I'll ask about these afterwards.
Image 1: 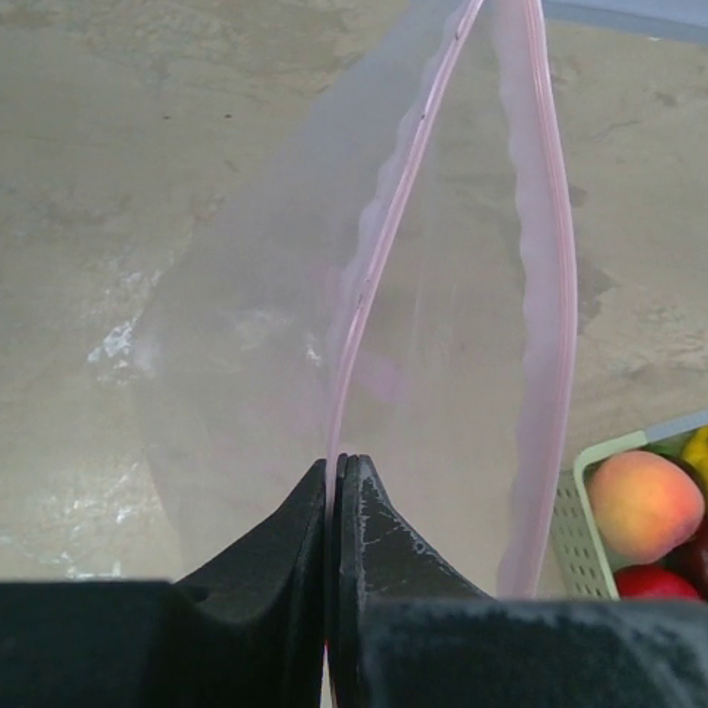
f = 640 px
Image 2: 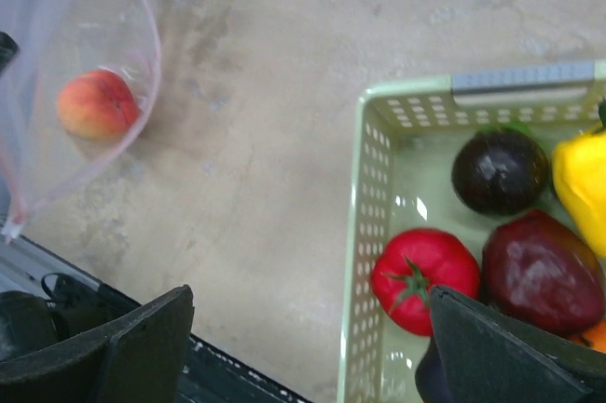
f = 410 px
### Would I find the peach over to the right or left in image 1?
right

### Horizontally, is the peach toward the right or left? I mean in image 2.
left

